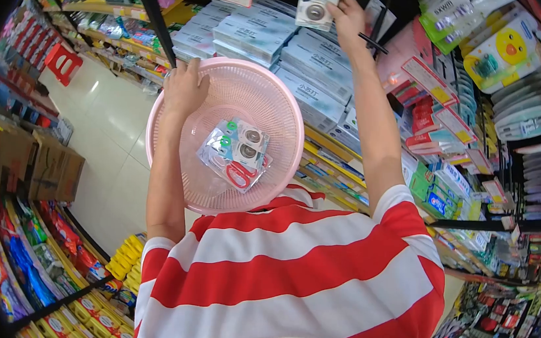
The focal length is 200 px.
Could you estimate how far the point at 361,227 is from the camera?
0.832ft

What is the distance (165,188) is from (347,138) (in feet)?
1.587

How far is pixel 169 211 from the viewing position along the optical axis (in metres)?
0.302

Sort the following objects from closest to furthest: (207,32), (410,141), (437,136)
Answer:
1. (437,136)
2. (410,141)
3. (207,32)

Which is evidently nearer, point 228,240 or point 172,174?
point 228,240

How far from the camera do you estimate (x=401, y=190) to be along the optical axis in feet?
0.777

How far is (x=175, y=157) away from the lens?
31.0 centimetres

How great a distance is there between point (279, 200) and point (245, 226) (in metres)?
0.140

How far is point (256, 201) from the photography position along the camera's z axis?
0.413 meters

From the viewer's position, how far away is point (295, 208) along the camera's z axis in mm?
332

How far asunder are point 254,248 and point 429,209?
2.255 feet

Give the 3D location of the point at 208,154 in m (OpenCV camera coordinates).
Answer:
(-0.143, -0.033, 0.446)

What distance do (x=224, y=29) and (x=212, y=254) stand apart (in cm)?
49.4

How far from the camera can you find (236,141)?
440 millimetres

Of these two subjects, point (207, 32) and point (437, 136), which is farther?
point (207, 32)

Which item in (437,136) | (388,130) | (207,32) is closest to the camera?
(388,130)

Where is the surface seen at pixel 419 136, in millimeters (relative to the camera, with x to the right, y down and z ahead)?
(373, -84, 402)

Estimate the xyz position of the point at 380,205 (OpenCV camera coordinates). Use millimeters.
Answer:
(157, 53, 256)

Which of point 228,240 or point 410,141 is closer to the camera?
point 228,240

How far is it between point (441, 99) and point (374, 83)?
4.58 inches

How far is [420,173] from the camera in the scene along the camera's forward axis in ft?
1.811

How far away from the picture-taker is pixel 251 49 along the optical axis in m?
0.435

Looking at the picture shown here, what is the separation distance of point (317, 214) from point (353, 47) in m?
0.288
